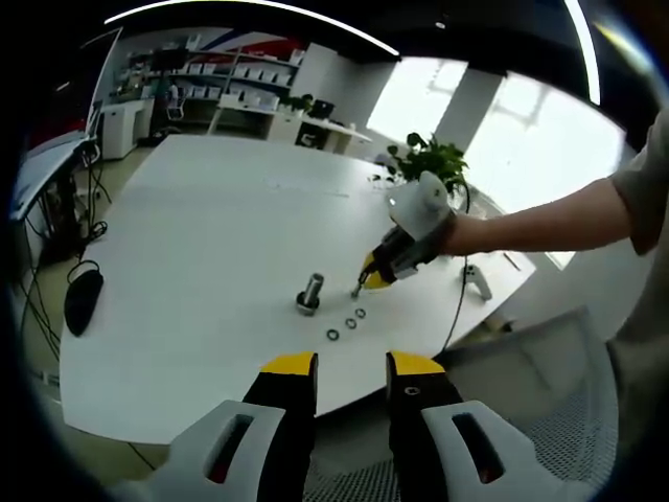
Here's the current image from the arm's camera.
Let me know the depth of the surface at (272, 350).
25.9 centimetres.
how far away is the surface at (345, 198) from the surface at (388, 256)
43.7 centimetres.
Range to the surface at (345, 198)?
73.9 centimetres.
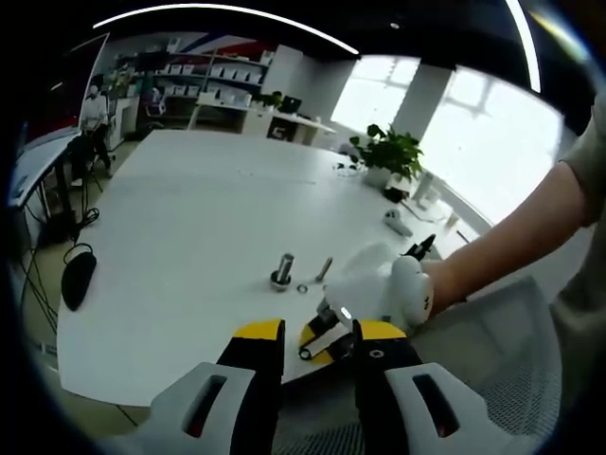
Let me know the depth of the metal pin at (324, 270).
35.9 centimetres.
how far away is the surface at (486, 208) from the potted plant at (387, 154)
201.6 centimetres.
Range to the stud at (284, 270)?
30.4 centimetres.
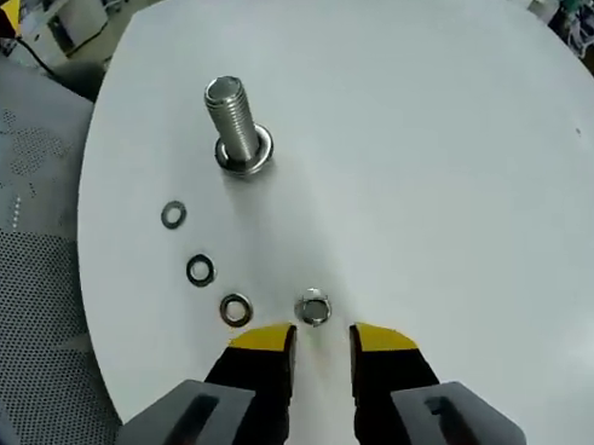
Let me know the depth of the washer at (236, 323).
13.4 centimetres.
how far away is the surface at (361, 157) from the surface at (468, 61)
21.6 centimetres.
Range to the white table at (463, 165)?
16.0 centimetres.
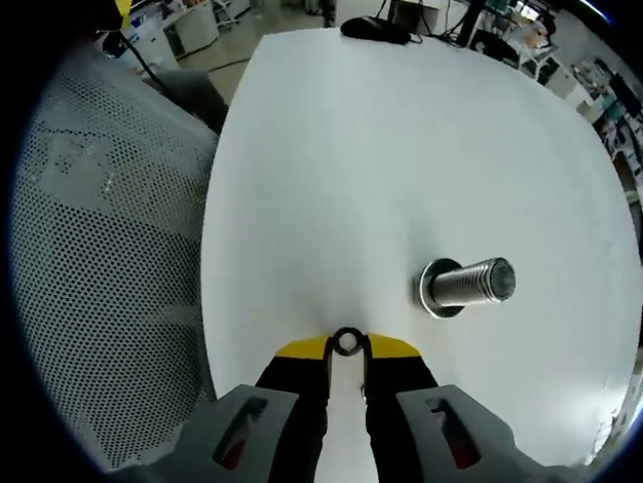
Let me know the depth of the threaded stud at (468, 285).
7.6 centimetres.
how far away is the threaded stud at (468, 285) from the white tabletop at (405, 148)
12.6 centimetres.
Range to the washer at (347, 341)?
12.2 centimetres.
